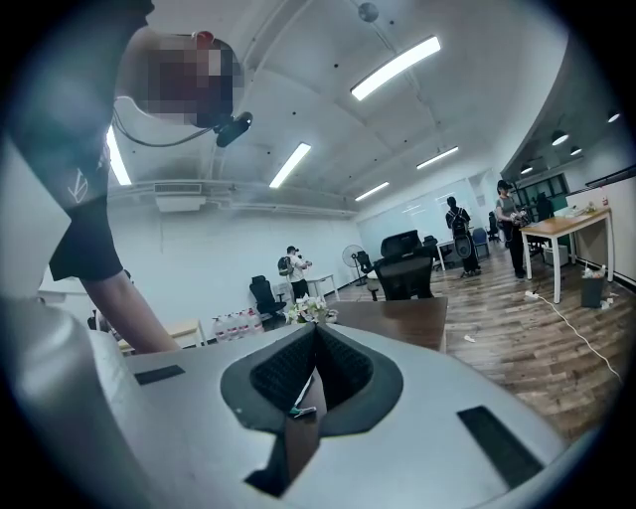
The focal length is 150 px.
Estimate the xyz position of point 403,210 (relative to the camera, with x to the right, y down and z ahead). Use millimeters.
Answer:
(3022, -1450, 4752)

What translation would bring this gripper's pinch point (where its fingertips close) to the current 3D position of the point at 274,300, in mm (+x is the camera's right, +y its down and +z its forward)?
(-999, 1099, 3242)

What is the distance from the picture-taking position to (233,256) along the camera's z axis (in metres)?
3.267

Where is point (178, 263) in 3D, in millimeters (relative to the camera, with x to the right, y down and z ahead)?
(-2952, 263, 2499)

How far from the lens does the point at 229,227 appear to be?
333.0 centimetres

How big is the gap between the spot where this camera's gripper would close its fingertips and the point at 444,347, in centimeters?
51.7

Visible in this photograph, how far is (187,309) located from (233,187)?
269.8 cm

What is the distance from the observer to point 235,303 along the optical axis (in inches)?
120.99

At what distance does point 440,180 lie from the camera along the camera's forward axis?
3711 mm

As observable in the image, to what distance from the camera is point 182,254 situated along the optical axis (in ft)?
8.485

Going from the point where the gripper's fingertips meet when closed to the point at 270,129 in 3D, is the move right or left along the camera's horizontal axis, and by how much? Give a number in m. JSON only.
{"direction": "left", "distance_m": 0.893}

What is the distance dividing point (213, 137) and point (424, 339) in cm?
331.4

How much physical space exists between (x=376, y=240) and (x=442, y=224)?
243.0 centimetres

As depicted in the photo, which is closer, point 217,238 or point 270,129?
point 270,129

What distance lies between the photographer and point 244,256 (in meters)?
3.441

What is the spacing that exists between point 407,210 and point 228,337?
6265 mm

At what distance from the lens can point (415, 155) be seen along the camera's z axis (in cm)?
396.6

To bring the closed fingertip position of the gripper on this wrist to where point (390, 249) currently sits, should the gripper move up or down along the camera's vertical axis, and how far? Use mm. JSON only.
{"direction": "up", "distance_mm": 73}

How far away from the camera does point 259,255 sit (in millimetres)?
3669

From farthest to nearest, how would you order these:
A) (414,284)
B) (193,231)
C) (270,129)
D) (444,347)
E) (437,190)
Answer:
1. (437,190)
2. (193,231)
3. (270,129)
4. (414,284)
5. (444,347)

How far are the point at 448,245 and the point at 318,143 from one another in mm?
4585

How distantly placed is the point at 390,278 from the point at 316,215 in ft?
14.132

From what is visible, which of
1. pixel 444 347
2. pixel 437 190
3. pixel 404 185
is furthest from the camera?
pixel 404 185

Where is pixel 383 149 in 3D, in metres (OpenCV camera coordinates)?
(1.903, -2.975, 3.685)

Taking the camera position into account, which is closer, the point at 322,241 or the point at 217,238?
the point at 217,238

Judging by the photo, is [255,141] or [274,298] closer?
[255,141]

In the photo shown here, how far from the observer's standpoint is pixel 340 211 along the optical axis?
534.3 centimetres
